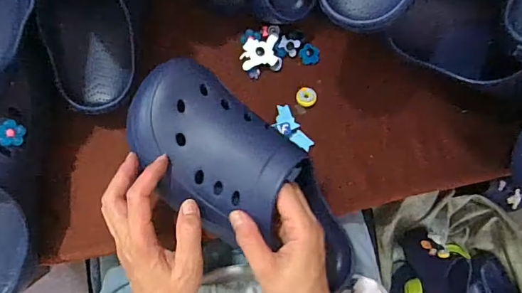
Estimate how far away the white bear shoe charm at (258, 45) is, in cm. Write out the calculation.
Opposite edges: (241, 66), (281, 60)
Actual size ≈ 4.9 cm
Size in the image = √((281 − 241)² + (66 − 60)²) = 40 px
Focal length ≈ 430 px
Distance from the camera = focal length × actual size ÷ size in the image = 430 × 4.9 ÷ 40 = 52.7 cm
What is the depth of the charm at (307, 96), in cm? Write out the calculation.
Opposite edges: (295, 97), (317, 97)
Actual size ≈ 2.7 cm
Size in the image = 317 − 295 = 22 px
Distance from the camera = focal length × actual size ÷ size in the image = 430 × 2.7 ÷ 22 = 52.8 cm
